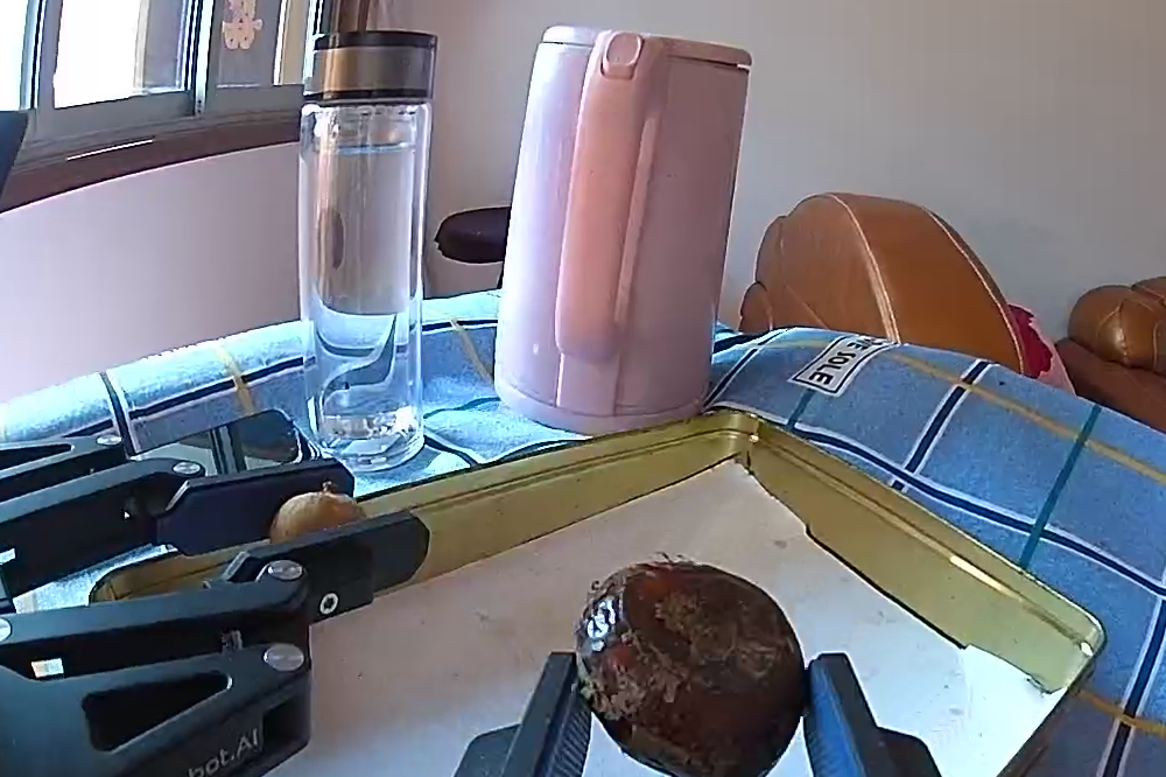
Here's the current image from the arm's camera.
### open gripper how much for the larger dark brown wrinkled fruit at <694, 693> in centimeters? Answer in JSON.
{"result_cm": 3.9}

### What is the depth value of the larger dark brown wrinkled fruit at <694, 693> in centimeters? Answer in JSON.
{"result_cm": 10.6}

